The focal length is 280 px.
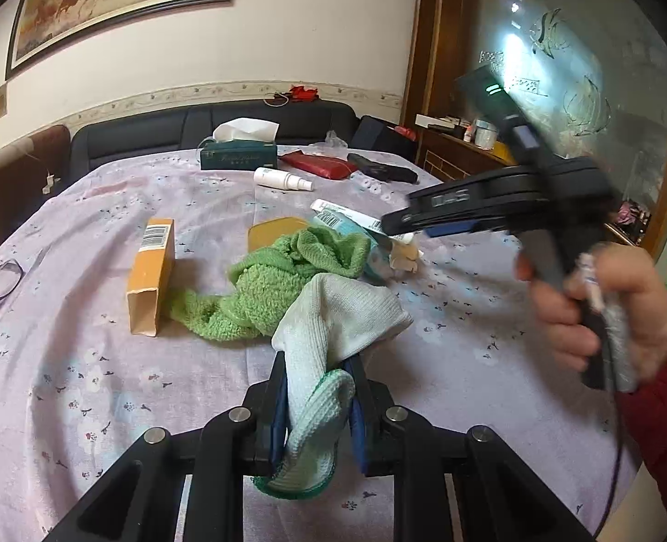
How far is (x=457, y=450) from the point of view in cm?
6.1

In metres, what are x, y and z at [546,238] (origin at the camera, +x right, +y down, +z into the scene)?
(0.127, -0.021, 0.133)

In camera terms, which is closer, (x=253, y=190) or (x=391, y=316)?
(x=391, y=316)

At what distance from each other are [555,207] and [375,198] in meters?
0.35

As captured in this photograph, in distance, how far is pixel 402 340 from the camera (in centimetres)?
20.3

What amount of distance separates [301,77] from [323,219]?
1694 millimetres

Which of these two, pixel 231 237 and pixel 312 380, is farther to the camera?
pixel 231 237

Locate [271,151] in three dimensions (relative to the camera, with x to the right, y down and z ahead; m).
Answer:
(-0.109, -0.220, 0.475)

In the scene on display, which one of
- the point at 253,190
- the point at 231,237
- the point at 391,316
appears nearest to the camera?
the point at 391,316

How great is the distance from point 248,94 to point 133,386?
179.5 centimetres

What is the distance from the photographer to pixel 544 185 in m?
0.11

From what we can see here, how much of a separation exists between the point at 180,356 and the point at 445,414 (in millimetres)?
177

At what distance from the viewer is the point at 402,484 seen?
0.164 ft

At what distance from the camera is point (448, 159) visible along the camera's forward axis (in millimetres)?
1099

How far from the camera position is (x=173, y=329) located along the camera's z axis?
0.18 meters

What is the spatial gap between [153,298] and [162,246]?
0.05m

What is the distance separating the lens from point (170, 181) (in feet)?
1.39

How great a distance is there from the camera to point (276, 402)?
0.256 feet

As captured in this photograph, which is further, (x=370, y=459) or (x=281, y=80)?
(x=281, y=80)

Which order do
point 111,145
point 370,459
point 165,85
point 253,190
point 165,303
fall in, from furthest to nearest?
point 165,85 > point 111,145 > point 253,190 > point 165,303 > point 370,459

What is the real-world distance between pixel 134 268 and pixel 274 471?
0.17m

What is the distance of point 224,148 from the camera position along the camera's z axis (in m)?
0.46

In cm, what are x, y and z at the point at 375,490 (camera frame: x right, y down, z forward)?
(2.3, 11.1, 11.1)
